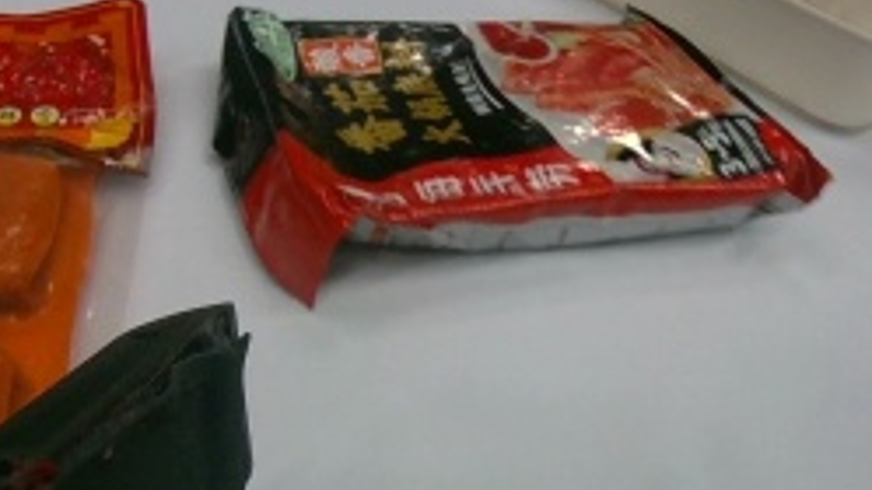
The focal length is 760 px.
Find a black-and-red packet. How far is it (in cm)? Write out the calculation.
Location: (516, 113)
Endpoints: (222, 155), (817, 160)
Size in the image = sqrt((817 - 222)^2 + (160 - 155)^2) = 595 px
Physical size ≈ 21.7 cm
Distance from the camera = focal length * physical size / size in the image = 760 * 21.7 / 595 = 27.7 cm
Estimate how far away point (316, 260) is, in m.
0.225
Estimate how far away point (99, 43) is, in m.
0.278
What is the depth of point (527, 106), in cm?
29.4
